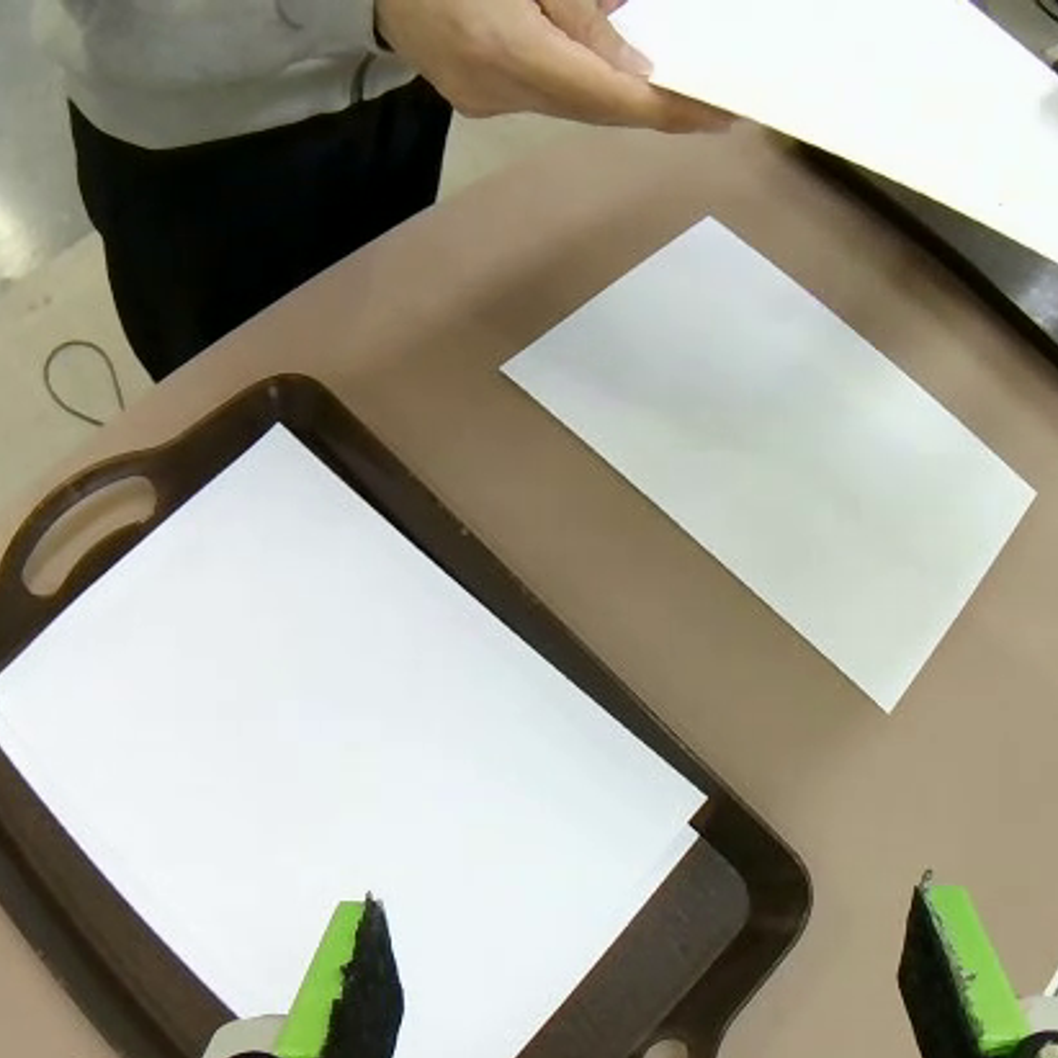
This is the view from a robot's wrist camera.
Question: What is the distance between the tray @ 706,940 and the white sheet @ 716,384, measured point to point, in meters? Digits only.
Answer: 0.323

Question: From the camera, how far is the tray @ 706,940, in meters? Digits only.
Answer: 0.430

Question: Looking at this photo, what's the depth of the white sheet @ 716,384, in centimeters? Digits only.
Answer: 55.3

